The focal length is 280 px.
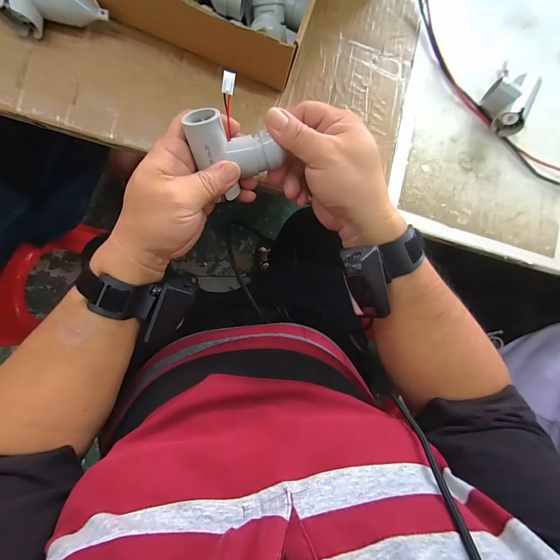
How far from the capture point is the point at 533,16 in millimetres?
394

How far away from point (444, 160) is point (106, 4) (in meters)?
0.41

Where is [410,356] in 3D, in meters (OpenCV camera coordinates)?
(0.129, 0.075, 0.282)

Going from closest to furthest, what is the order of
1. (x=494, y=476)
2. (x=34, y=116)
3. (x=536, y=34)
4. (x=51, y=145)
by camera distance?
1. (x=494, y=476)
2. (x=34, y=116)
3. (x=536, y=34)
4. (x=51, y=145)

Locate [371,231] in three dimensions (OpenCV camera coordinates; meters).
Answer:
(0.081, -0.042, 0.251)

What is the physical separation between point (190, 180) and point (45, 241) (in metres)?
0.61

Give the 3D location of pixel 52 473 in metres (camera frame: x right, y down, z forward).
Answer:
(-0.185, 0.157, 0.231)

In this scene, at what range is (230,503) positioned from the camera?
0.18 m

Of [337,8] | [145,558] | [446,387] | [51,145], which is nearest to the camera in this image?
[145,558]

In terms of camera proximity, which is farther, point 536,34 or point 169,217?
point 536,34

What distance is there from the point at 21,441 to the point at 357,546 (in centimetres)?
25.9

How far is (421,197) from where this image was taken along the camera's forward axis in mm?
362

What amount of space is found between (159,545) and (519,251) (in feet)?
1.58

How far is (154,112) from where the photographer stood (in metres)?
0.32

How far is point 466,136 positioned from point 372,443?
391 mm

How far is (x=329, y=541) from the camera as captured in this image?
0.15 metres

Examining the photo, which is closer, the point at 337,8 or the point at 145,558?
the point at 145,558

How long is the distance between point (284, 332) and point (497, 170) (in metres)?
0.36

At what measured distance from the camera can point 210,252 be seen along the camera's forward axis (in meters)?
1.05

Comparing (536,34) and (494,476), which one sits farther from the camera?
(536,34)

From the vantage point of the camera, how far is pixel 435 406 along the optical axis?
0.890 feet

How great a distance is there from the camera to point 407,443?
230 millimetres

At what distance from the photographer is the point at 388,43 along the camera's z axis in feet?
1.18
